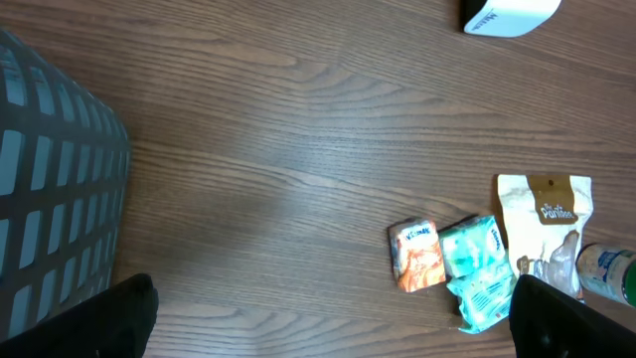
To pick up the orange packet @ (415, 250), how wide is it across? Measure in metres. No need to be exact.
For the orange packet @ (415, 250), the width is 0.06 metres.

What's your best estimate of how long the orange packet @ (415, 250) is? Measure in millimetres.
Judging from the image, the orange packet @ (415, 250) is about 77 millimetres long.

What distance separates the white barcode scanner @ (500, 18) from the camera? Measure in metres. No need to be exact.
Looking through the camera, the white barcode scanner @ (500, 18) is about 0.37 metres away.

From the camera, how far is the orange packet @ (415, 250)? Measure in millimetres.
In this image, the depth of the orange packet @ (415, 250) is roughly 362 millimetres.

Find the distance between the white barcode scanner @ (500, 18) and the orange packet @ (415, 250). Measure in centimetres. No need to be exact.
In the real scene, the white barcode scanner @ (500, 18) and the orange packet @ (415, 250) are separated by 28 centimetres, point to point.

